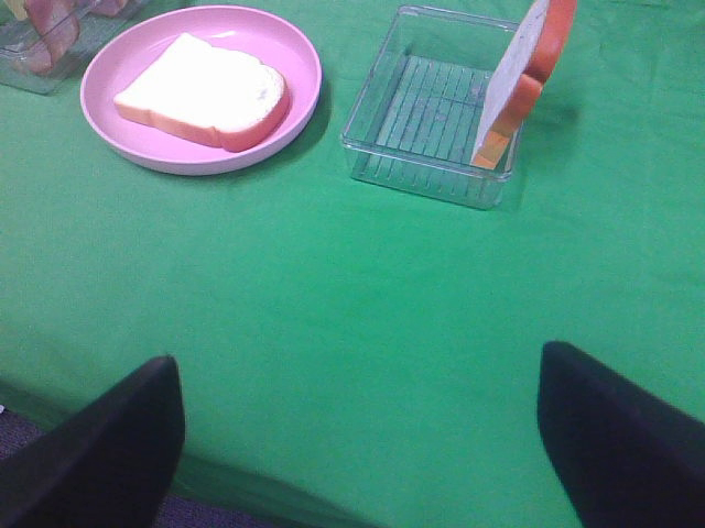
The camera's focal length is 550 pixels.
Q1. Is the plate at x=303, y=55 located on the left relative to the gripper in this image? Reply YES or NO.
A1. YES

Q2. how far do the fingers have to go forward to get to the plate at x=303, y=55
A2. 43.5 centimeters

